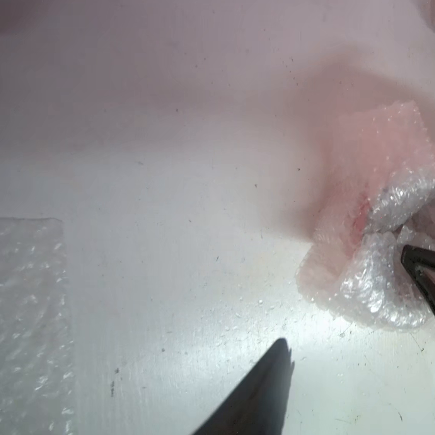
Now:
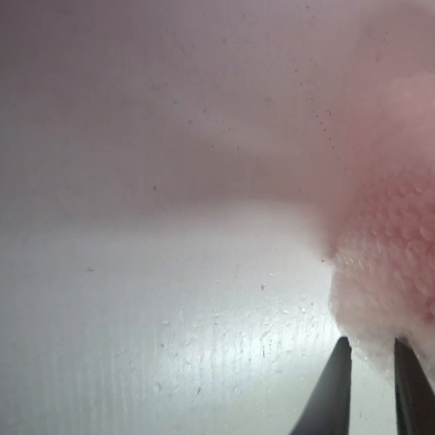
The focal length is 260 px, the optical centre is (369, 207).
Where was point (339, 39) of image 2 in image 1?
[293, 5]
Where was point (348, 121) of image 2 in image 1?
[306, 62]
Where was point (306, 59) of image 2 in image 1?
[271, 19]
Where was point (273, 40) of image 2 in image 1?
[247, 7]
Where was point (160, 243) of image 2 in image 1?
[184, 143]
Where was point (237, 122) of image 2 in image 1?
[228, 63]
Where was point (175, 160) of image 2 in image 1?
[189, 87]
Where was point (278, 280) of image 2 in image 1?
[266, 177]
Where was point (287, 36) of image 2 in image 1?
[256, 4]
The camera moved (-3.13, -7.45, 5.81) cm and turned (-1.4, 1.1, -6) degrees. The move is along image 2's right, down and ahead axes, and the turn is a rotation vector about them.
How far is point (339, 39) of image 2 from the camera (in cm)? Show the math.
Same point in image 1: (293, 5)
Lens distortion: small, but non-square pixels can throw off triangulation
Depth by eye ≈ 14.1 cm
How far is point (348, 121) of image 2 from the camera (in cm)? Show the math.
Same point in image 1: (306, 62)
Lens distortion: small, but non-square pixels can throw off triangulation
Depth by eye ≈ 15.0 cm
